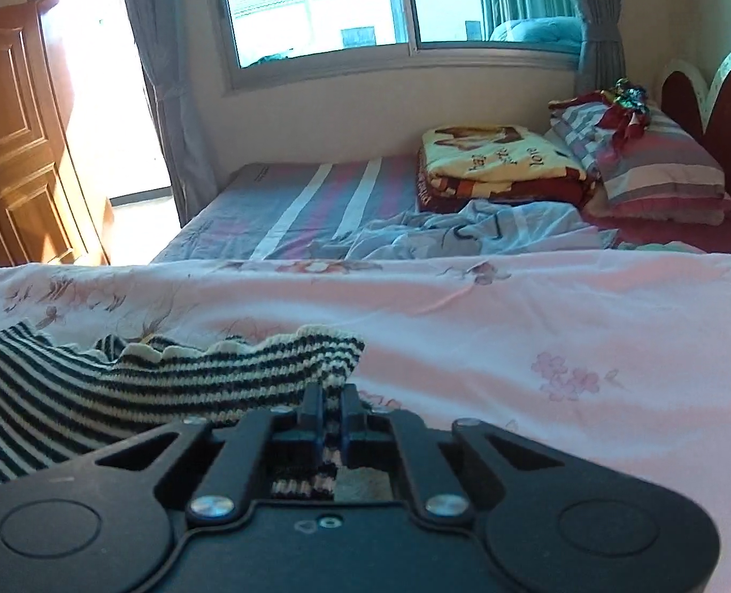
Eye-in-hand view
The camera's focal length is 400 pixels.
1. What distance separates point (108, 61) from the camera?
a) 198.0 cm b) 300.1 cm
a) 198.0 cm
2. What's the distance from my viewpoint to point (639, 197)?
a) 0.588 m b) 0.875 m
b) 0.875 m
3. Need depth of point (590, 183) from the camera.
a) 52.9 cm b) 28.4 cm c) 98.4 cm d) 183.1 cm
c) 98.4 cm
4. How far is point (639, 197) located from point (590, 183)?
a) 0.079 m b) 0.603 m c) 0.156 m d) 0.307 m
c) 0.156 m
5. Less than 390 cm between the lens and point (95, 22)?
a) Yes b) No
a) Yes
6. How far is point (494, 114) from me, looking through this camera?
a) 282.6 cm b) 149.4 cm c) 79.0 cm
b) 149.4 cm
